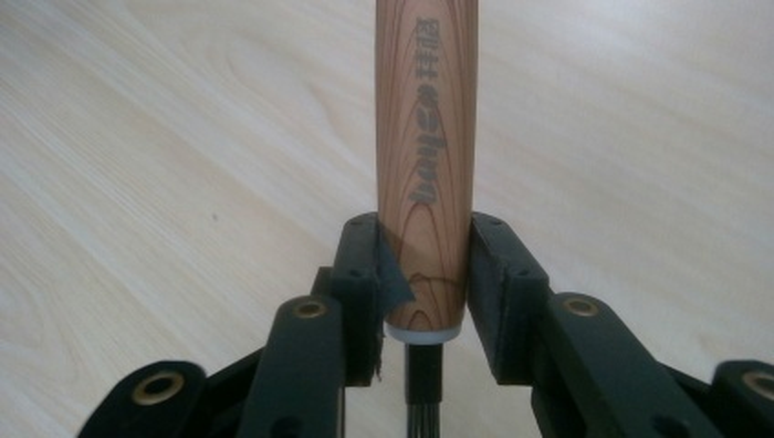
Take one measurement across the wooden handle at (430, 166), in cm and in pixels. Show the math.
Actual size ≈ 2.1 cm
Opposite edges: (378, 166), (471, 166)
Size in pixels = 471 − 378 = 93 px
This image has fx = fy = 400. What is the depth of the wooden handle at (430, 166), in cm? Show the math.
Depth = focal length × actual size / size in pixels = 400 × 2.1 / 93 = 9.0 cm
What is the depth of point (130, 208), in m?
0.22
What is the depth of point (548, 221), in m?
0.19
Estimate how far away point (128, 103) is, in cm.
23.9
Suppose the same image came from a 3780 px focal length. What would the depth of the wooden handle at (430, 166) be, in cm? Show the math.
Depth = focal length × actual size / size in pixels = 3780 × 2.1 / 93 = 85.4 cm
